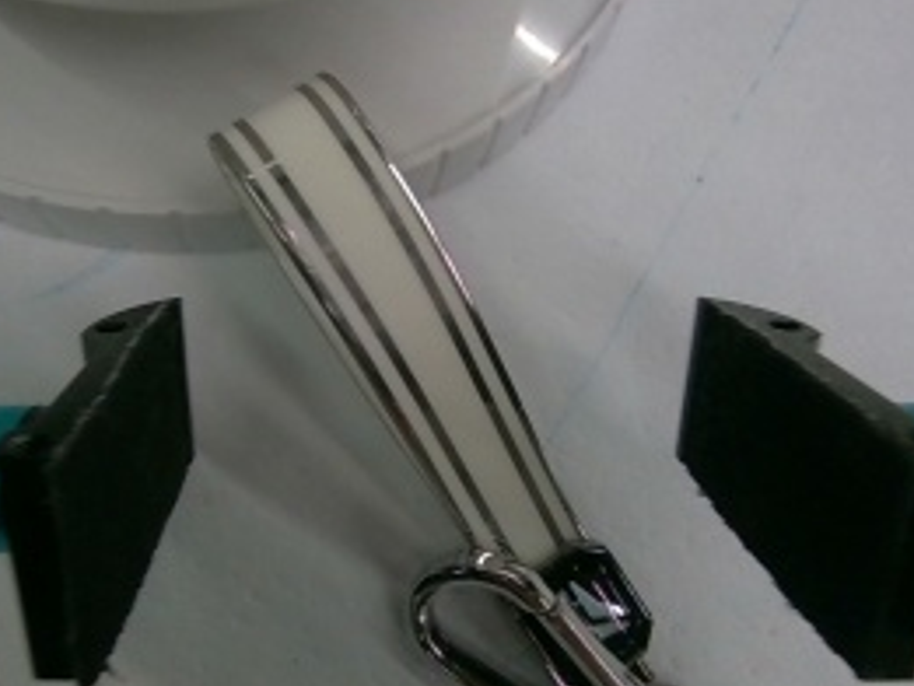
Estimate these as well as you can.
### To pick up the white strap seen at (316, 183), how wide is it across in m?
0.017

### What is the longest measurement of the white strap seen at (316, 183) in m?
0.069

